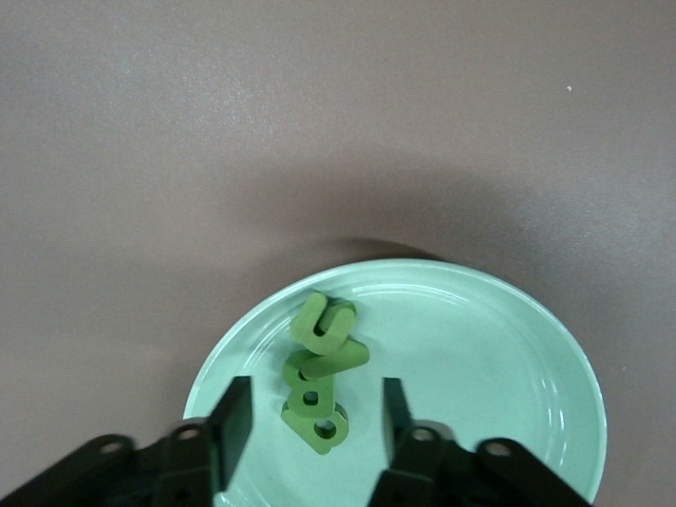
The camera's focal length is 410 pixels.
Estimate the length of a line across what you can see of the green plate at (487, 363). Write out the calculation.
Real size ≈ 17.8 cm
Edges: (194, 386), (594, 377)
Apparent size = √((594 - 194)² + (386 - 377)²) = 400 px
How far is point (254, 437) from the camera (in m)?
0.212
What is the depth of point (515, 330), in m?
0.195
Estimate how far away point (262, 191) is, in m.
0.189
